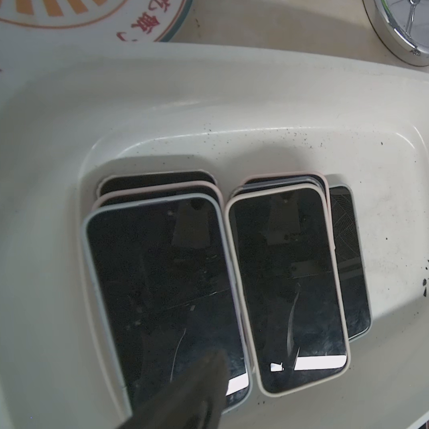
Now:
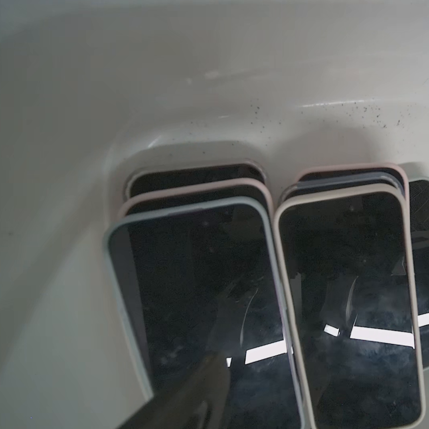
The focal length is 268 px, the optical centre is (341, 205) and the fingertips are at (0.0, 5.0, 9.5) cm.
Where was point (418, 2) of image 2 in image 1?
[320, 68]
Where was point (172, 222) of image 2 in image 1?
[142, 211]
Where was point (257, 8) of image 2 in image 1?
[213, 64]
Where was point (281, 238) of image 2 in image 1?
[230, 225]
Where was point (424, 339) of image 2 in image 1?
[351, 313]
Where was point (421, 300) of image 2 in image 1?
[345, 281]
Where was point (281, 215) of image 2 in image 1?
[230, 207]
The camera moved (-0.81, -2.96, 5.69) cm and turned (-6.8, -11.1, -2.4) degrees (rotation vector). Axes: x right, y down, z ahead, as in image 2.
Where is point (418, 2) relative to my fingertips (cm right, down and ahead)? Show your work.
In image 1: (320, 68)
Lens distortion: small
Without the rotation = (320, 68) rotated by (6.8, 11.1, 2.4) degrees = (379, 24)
Shift in x = 379 − 418 = -39 px
Pixels from centre = 379 − 341 = 38 px
Depth = (focal length × move right − pixels from centre × move ahead) ÷ shift = (268 × (-0.81) − 38 × 5.69) ÷ (-39) = (-217.08 − 216.22) ÷ (-39) = -433.3 ÷ (-39) = 11.1 cm
Right of the camera ≈ 3.1 cm
Down from the camera ≈ -7.9 cm
Offset = (right, down, depth) − fingertips = (3.1, -7.9, 11.1) − (0.0, 5.0, 9.5) = (3.1, -12.9, 1.6) cm
Between the fingers? no
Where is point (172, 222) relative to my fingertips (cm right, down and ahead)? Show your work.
In image 1: (142, 211)
Lens distortion: small
Without the rotation = (142, 211) rotated by (6.8, 11.1, 2.4) degrees = (213, 174)
Shift in y = 174 − 222 = -48 px
Pixels from centre = 174 − 205 = -31 px
Depth = (focal length × move down − pixels from centre × move ahead) ÷ shift = (268 × (-2.96) − (-31) × 5.69) ÷ (-48) = (-793.28 − (-176.39)) ÷ (-48) = -616.89 ÷ (-48) = 12.9 cm
Right of the camera = (x − centre x) × depth ÷ focal length = (172 − 341) × 12.9 ÷ 268 = -8.1 cm
Down from the camera = (y − centre y) × depth ÷ focal length = (222 − 205) × 12.9 ÷ 268 = 0.8 cm
Offset = (right, down, depth) − fingertips = (-8.1, 0.8, 12.9) − (0.0, 5.0, 9.5) = (-8.1, -4.2, 3.4) cm
Between the fingers? no
